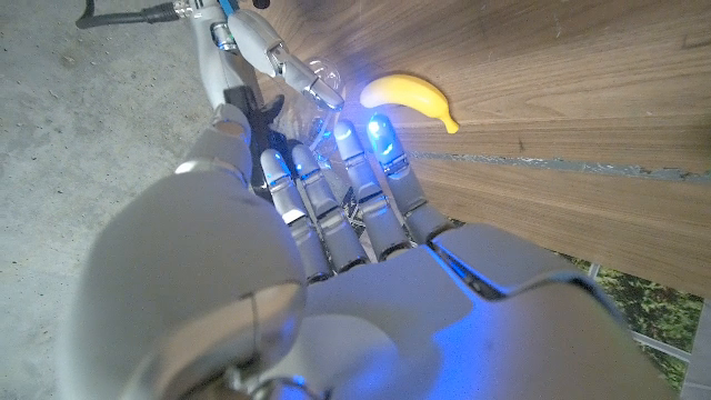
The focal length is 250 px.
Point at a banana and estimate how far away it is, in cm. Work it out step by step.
Pixel: (396, 89)
Edges: (367, 84), (448, 109)
Span in the image = sqrt((448 - 367)^2 + (109 - 84)^2) = 85 px
Actual span ≈ 12.6 cm
Distance = focal length * actual span / span in the image = 250 * 12.6 / 85 = 37.1 cm
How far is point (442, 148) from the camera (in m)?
0.440
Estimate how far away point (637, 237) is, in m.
0.337
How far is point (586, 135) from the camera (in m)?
0.265
